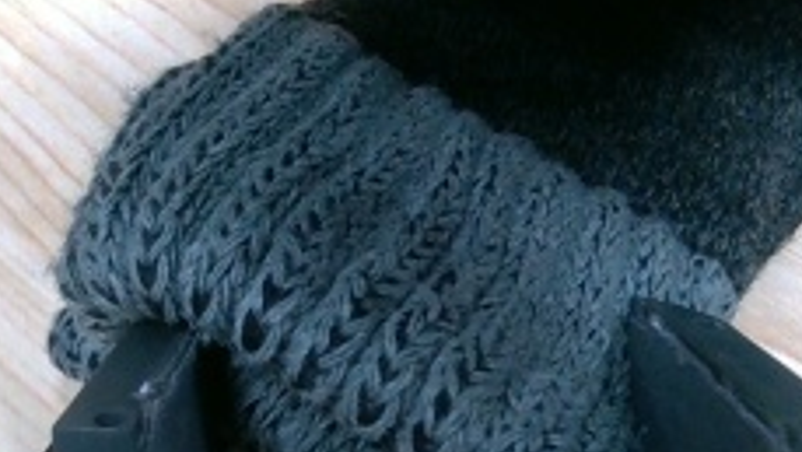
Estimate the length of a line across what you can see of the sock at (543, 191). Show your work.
Actual size ≈ 6.9 cm
Edge pixels: (272, 8), (724, 314)
Apparent size = √((724 - 272)² + (314 - 8)²) = 546 px
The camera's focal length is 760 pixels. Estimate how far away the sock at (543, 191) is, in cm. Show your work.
Distance = focal length × actual size / apparent size = 760 × 6.9 / 546 = 9.6 cm
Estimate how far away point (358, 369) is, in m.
0.08
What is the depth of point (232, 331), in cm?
8.0
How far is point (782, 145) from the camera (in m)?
0.10
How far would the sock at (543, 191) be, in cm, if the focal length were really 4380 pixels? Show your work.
Distance = focal length × actual size / apparent size = 4380 × 6.9 / 546 = 55.4 cm
